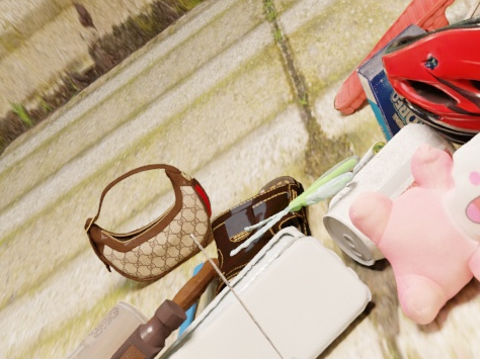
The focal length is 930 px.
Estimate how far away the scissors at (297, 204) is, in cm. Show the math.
Opposite edges: (229, 253), (361, 162)
Physical size parallel to the image plane: about 16.0 cm
Size in the image = sqrt((361 - 229)^2 + (253 - 162)^2) = 160 px
Depth = focal length * physical size / size in the image = 930 * 16.0 / 160 = 93.0 cm
